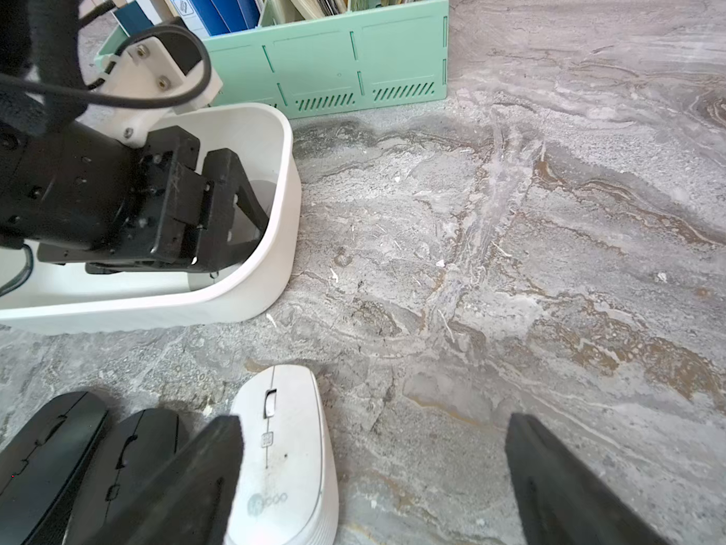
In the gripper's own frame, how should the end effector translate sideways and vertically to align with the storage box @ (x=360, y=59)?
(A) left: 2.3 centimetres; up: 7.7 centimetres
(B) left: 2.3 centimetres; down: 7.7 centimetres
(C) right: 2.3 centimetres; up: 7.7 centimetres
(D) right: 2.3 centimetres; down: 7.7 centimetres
A
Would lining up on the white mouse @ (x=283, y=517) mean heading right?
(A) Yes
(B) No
B
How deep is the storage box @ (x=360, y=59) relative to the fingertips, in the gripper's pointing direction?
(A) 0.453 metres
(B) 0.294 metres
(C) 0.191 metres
B
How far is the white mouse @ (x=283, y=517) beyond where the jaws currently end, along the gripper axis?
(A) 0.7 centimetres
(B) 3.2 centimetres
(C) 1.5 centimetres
B
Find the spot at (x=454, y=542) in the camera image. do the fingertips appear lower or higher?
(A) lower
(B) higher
B
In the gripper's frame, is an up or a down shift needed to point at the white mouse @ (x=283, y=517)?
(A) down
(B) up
A
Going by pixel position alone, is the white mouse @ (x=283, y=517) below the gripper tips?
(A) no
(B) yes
B
